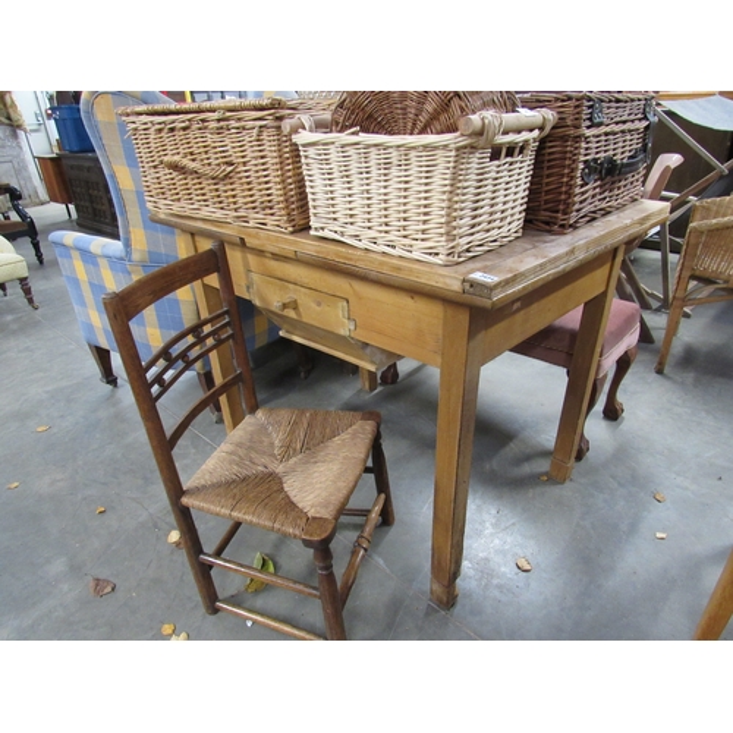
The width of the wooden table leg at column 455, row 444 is 0.07 m.
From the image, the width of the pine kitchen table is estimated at 0.98 m.
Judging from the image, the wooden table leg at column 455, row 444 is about 0.63 m long.
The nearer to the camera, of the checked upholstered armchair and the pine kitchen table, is the pine kitchen table.
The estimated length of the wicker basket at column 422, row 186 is 0.42 m.
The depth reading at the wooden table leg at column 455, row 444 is 1.33 m.
